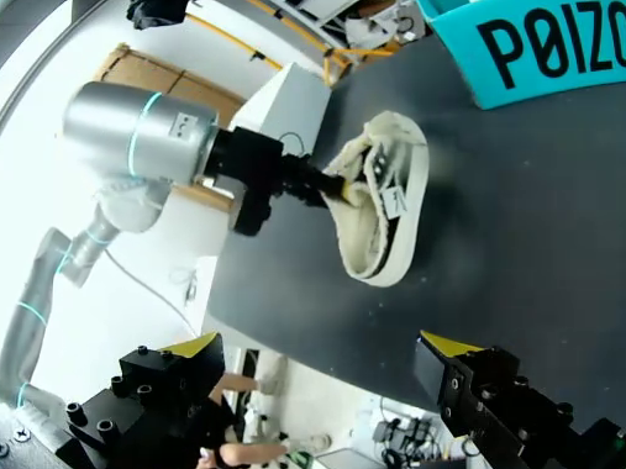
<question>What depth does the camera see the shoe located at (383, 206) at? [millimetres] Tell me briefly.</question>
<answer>From the viewpoint of this photo, the shoe located at (383, 206) is 282 mm away.</answer>
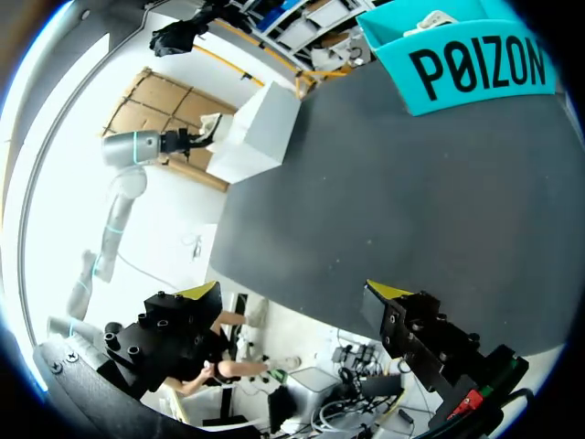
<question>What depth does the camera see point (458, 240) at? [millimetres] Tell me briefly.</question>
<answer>From the viewpoint of this photo, point (458, 240) is 180 mm away.</answer>
